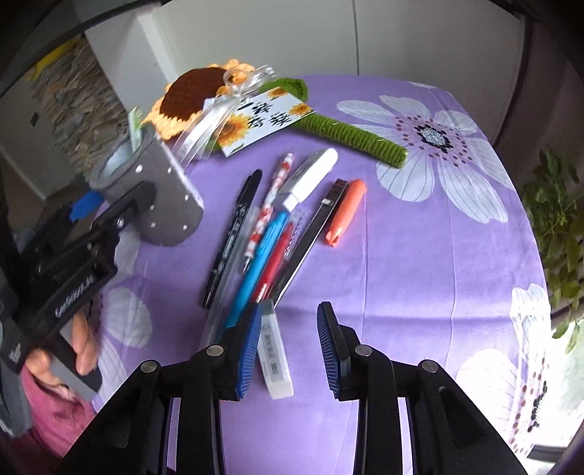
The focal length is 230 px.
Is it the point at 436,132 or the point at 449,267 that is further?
the point at 436,132

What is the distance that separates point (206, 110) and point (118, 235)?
177 mm

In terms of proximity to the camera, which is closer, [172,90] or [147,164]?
[147,164]

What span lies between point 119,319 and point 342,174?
261 millimetres

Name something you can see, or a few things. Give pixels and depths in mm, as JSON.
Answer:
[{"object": "green stem", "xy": [350, 135], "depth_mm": 201}, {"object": "black marker", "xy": [234, 234], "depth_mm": 180}, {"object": "white correction tape", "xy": [310, 175], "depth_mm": 182}, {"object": "red pen", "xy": [276, 263], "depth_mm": 163}, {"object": "patterned pen", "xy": [268, 205], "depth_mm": 187}, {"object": "blue pen", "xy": [256, 270], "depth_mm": 162}]

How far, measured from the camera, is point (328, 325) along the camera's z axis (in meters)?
0.096

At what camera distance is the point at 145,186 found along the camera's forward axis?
5.07 inches

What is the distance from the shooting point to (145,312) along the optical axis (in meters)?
0.166

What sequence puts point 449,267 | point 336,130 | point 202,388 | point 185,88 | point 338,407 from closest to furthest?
point 202,388
point 338,407
point 449,267
point 336,130
point 185,88

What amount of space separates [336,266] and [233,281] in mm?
78

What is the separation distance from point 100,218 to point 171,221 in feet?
0.238

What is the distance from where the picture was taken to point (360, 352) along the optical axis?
0.249ft

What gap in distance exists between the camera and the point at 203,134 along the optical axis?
0.208 meters

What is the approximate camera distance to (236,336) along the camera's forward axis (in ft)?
0.291

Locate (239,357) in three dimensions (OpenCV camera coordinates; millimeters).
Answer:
(-19, 40, 76)

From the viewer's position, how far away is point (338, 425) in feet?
0.356

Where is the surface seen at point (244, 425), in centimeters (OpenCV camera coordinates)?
(-3.1, 11.9, 11.6)

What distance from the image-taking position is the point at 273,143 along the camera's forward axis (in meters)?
0.239
